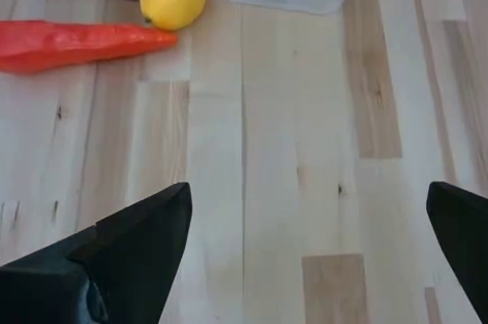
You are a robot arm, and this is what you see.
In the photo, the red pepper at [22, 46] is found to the left of the gripper.
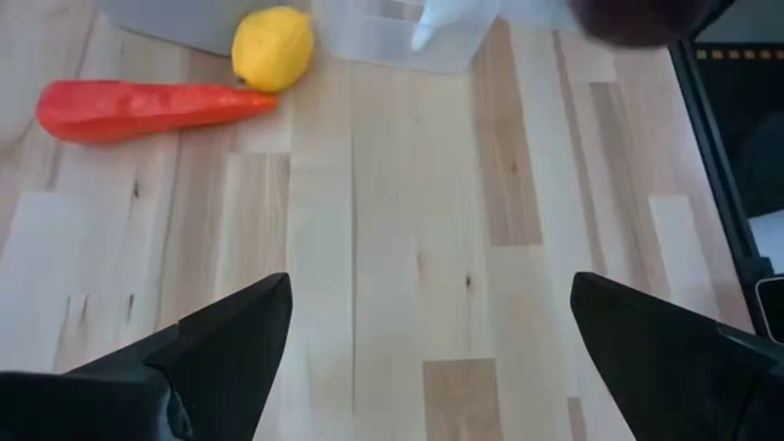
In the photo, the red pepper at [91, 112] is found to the left of the gripper.
